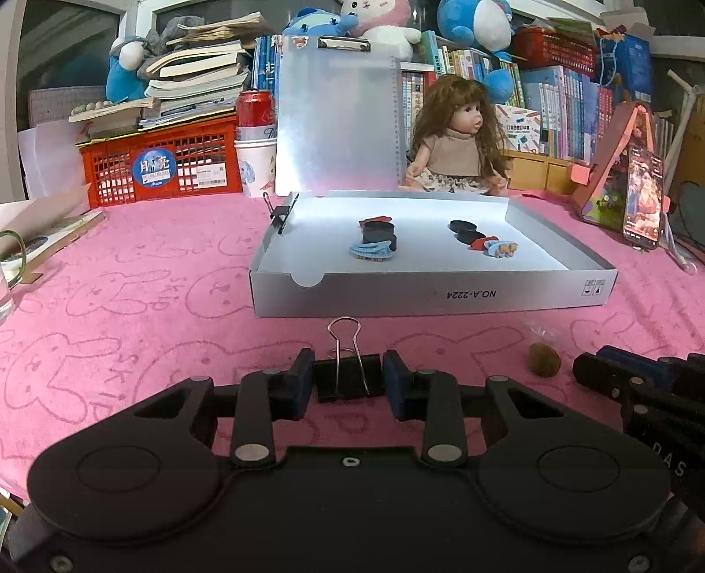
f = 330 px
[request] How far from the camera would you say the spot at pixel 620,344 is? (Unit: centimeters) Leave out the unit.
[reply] 18.8
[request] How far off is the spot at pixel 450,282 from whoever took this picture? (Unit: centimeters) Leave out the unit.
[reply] 20.9
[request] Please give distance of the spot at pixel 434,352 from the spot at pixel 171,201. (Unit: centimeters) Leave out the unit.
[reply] 53.8
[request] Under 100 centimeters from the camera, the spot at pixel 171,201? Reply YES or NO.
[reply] YES
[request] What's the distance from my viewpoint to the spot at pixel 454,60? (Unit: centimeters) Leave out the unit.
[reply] 56.4
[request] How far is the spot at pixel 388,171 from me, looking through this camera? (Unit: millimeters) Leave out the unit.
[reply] 542
